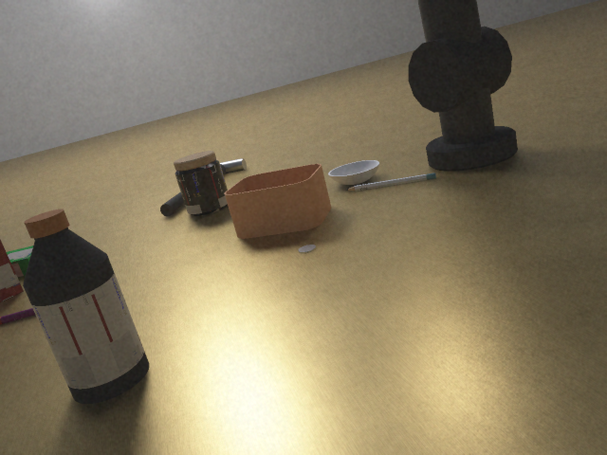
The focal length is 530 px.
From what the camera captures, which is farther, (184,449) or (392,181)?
(392,181)

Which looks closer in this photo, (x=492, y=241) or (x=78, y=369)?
(x=78, y=369)

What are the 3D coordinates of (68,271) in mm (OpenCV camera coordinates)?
(-179, 34, 408)

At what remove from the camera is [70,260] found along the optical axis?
412mm

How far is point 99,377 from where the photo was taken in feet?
1.410

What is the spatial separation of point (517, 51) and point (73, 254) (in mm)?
2300

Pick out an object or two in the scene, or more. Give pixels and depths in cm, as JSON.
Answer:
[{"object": "bottle", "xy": [82, 311], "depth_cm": 41.4}, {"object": "jar", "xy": [201, 183], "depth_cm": 90.9}, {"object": "bin", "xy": [279, 202], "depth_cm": 71.7}, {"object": "bowl", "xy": [355, 169], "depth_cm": 93.0}]

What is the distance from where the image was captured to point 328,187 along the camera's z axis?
0.908 metres

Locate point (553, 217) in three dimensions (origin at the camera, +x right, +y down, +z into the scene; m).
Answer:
(0.264, -0.011, 0.565)

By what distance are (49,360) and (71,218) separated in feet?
2.387

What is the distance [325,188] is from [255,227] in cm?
11.9

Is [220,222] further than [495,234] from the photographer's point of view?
Yes

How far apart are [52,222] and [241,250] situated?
12.51 inches

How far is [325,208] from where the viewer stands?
2.498ft

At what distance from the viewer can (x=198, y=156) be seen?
0.916 meters

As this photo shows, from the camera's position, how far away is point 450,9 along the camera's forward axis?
0.757m

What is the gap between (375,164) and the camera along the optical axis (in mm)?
903

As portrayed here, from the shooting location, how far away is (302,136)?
1.499m
